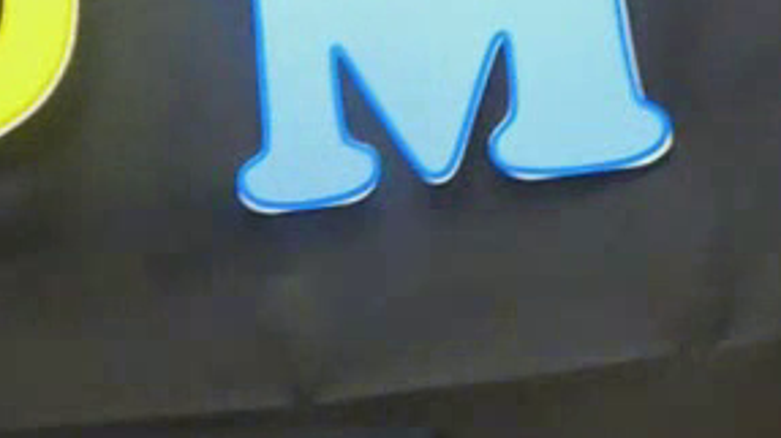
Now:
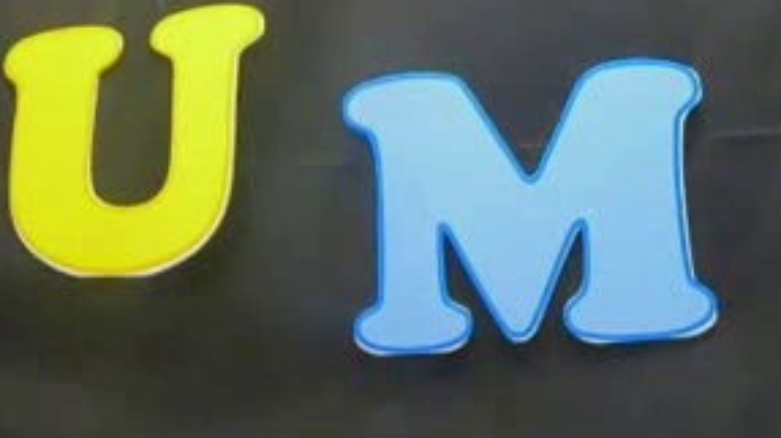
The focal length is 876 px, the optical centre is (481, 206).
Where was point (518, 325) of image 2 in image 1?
[435, 163]
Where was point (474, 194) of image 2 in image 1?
[373, 9]
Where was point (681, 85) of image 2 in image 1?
out of view
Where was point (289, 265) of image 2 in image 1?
[155, 113]
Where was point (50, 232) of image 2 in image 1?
out of view
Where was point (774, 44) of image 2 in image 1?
out of view
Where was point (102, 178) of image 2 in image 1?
out of view
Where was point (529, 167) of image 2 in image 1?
out of view
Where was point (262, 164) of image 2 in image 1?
out of view
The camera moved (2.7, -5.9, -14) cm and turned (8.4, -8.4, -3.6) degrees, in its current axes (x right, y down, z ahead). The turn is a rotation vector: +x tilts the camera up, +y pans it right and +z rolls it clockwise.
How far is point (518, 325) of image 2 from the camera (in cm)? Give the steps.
Match in image 1: (435, 163)
Lens distortion: too large to triangulate
Depth by eye ~ 79.0 cm
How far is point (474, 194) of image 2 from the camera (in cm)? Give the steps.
Match in image 1: (373, 9)
Lens distortion: too large to triangulate
Depth by eye ~ 81.5 cm
